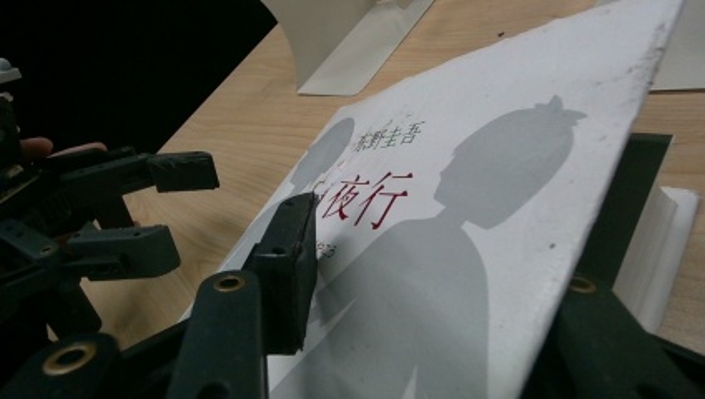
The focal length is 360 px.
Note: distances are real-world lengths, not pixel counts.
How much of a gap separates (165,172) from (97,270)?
0.08 metres

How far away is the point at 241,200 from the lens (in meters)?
0.28

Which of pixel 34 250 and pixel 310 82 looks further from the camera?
pixel 310 82

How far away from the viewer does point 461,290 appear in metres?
0.07

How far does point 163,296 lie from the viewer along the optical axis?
0.826ft

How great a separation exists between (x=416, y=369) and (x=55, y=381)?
54 millimetres

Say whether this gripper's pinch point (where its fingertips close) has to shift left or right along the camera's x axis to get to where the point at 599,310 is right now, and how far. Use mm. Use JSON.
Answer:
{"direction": "right", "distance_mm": 32}

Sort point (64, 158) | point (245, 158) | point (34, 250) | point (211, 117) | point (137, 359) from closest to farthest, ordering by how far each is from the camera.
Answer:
point (137, 359) → point (34, 250) → point (64, 158) → point (245, 158) → point (211, 117)

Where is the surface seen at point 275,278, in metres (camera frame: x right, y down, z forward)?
(-0.015, 0.016, 0.072)

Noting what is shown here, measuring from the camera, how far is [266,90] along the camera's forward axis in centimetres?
39.1

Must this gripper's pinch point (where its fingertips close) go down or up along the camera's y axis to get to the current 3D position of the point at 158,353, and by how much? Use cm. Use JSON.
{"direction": "down", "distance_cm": 1.8}

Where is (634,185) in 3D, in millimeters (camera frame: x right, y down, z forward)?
(70, -4, 89)

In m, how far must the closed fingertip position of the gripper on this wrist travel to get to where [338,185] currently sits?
0.03

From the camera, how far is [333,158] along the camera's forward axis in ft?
0.52

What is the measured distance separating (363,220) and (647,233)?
0.311 feet

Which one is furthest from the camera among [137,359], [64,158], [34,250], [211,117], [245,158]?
[211,117]

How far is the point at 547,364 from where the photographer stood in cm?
6.0

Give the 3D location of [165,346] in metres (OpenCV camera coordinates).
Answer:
(-0.033, 0.026, 0.063)

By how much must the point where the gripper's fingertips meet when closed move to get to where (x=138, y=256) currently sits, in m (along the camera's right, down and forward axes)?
(-0.099, 0.016, 0.039)

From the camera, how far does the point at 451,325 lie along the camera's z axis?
6.3 cm

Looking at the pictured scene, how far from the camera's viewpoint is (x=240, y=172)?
0.31 m

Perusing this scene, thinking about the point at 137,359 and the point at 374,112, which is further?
the point at 374,112

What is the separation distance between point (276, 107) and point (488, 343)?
1.071 ft

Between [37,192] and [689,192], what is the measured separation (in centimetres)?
28.7

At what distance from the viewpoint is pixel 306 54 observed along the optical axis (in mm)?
335

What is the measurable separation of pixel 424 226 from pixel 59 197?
213mm

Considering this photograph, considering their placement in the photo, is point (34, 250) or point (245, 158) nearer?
point (34, 250)
